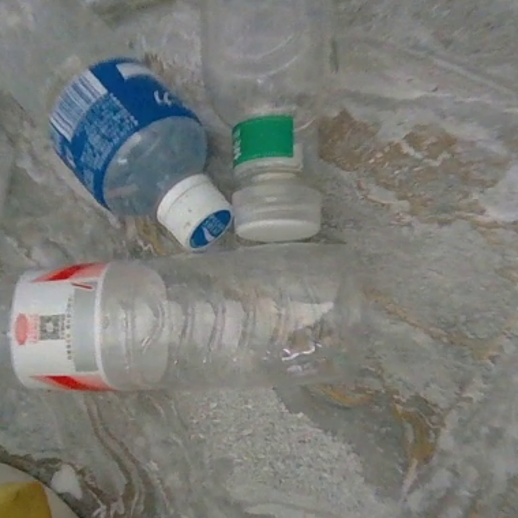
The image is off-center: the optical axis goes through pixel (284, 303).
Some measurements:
(1) From the spot where the gripper fingertips meet, where is the bottle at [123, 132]? I want three numbers in inches, along the camera axes x right, y up, z backward.
Solution: (-2.8, 4.3, -5.5)
(2) Using the camera's axis convention (x right, y up, z backward), give the vector in inches that goes from the gripper's fingertips to the blue label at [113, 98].
Solution: (-3.0, 5.0, -5.7)
